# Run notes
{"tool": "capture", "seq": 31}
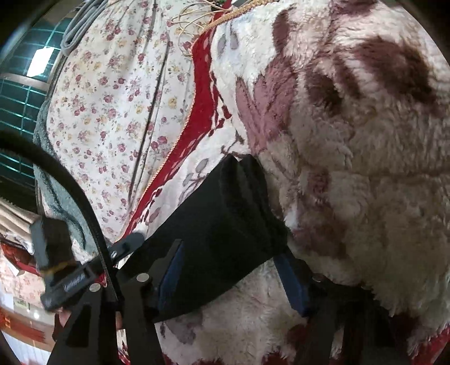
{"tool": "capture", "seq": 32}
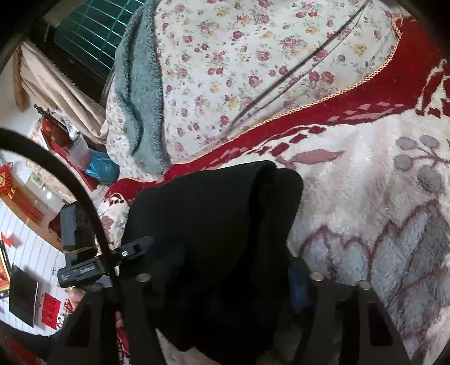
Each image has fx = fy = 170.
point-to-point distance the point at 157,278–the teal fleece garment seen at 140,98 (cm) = 62.1
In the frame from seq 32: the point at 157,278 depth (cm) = 7.8
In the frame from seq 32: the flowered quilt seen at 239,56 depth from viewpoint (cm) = 28.1
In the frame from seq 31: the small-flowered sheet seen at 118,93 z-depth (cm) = 35.6
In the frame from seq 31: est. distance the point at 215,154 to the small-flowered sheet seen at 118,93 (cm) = 40.0
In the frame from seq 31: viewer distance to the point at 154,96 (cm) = 33.7
